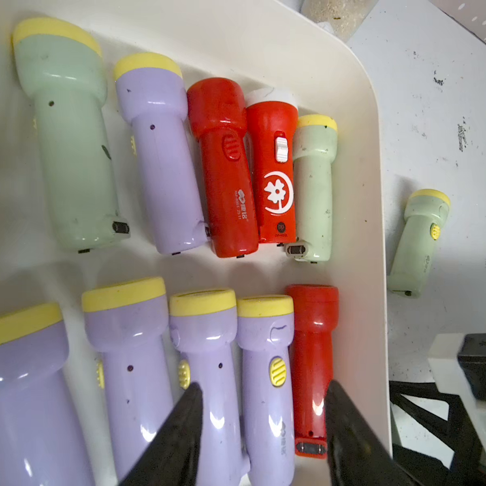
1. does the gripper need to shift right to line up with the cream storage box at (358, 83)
Yes
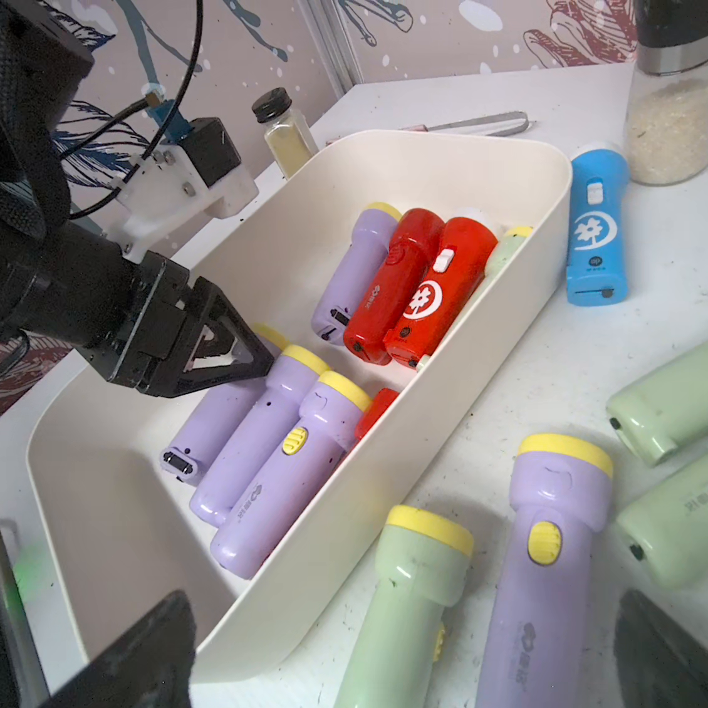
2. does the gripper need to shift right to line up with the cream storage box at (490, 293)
Yes
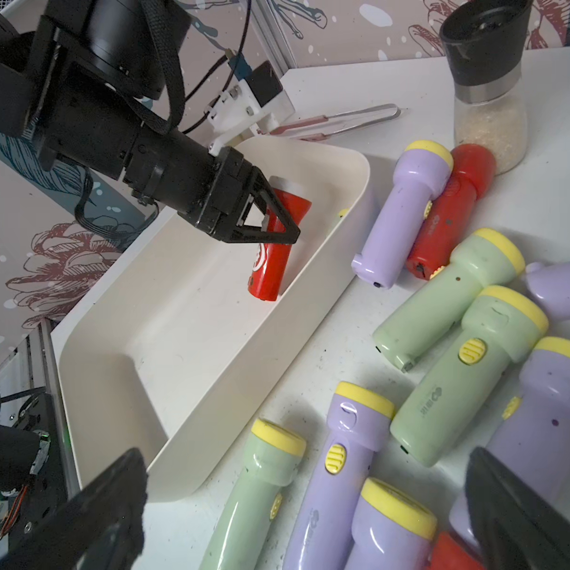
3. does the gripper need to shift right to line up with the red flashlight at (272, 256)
No
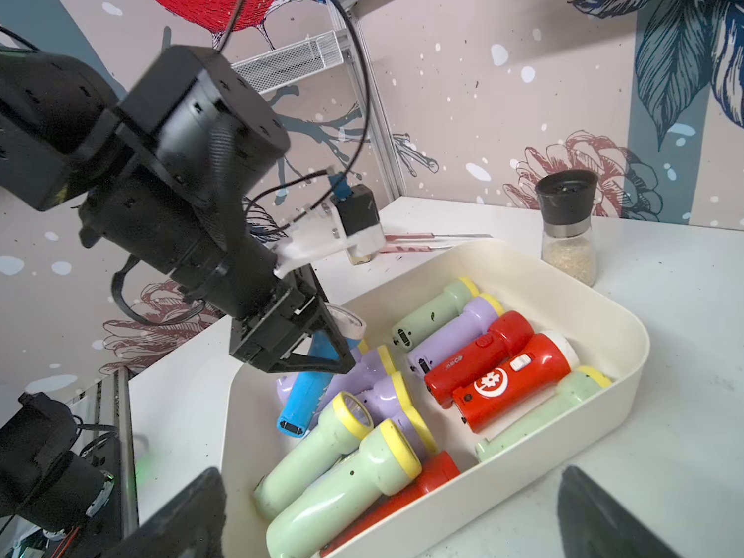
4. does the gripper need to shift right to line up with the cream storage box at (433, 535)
Yes
